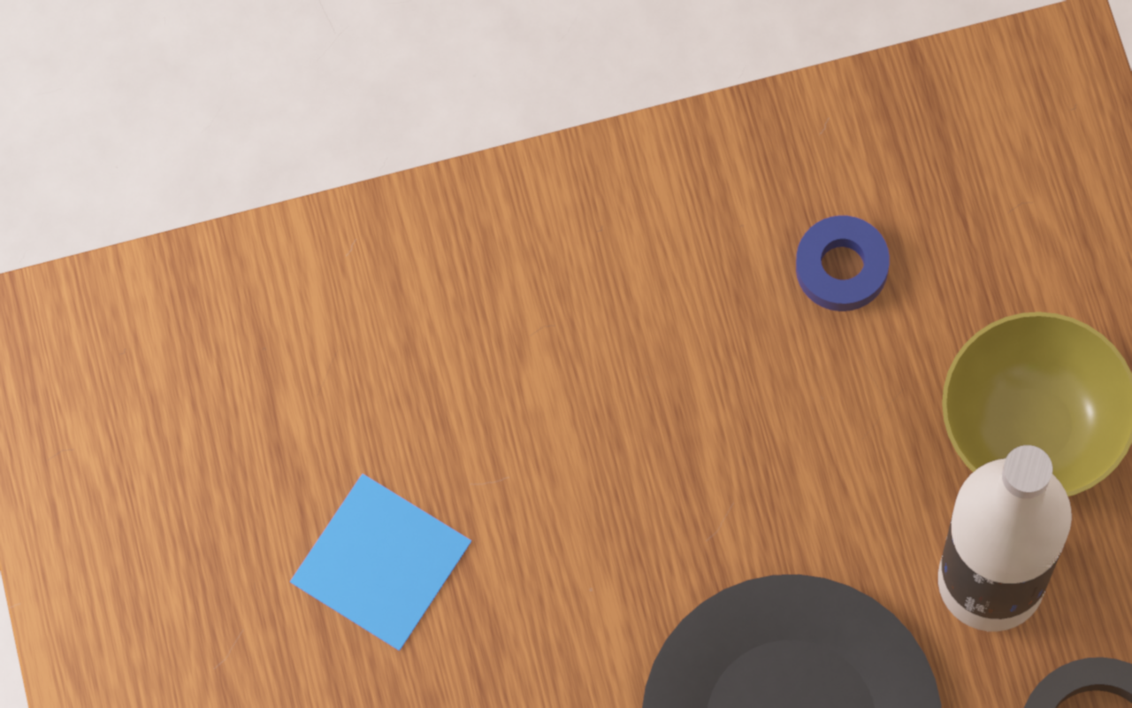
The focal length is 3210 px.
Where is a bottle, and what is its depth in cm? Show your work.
Position in the image: (1004, 541)
Edges: (951, 519), (1059, 555)
Size in the image = √((1059 - 951)² + (555 - 519)²) = 114 px
Physical size ≈ 7.3 cm
Depth = focal length × physical size / size in the image = 3210 × 7.3 / 114 = 205.6 cm
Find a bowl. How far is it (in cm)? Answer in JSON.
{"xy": [1041, 397], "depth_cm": 231.4}
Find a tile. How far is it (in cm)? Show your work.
Position in the image: (380, 562)
Edges: (344, 616), (416, 507)
Size in the image = √((416 - 344)² + (616 - 507)²) = 131 px
Physical size ≈ 9.4 cm
Depth = focal length × physical size / size in the image = 3210 × 9.4 / 131 = 230.3 cm
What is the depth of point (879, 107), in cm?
239.1
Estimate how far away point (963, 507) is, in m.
2.095
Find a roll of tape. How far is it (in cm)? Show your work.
Position in the image: (850, 238)
Edges: (842, 216), (842, 311)
Size in the image = 311 - 216 = 95 px
Physical size ≈ 7.1 cm
Depth = focal length × physical size / size in the image = 3210 × 7.1 / 95 = 239.9 cm
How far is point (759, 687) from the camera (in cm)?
226.3
